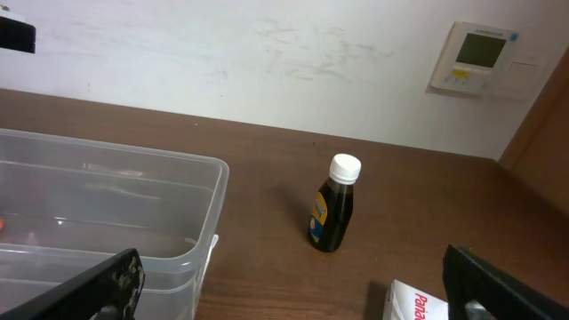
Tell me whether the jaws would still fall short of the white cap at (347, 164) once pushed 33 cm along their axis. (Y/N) N.
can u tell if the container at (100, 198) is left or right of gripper Left.
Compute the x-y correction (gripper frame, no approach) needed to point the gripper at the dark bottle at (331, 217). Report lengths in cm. Right: 5.2 cm, then down: 11.6 cm.
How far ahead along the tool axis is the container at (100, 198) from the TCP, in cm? 17.9 cm.
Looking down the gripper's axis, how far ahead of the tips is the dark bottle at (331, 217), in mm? 187 mm.
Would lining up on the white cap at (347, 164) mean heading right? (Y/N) Y.
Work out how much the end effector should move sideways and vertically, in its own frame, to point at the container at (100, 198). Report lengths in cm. Left: 19.0 cm, then down: 8.9 cm.
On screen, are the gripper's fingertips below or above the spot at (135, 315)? Above.
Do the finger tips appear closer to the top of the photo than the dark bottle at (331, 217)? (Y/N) N.
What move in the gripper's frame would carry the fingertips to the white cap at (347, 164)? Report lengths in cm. Right: 6.5 cm, then down: 5.7 cm, then forward: 19.4 cm.
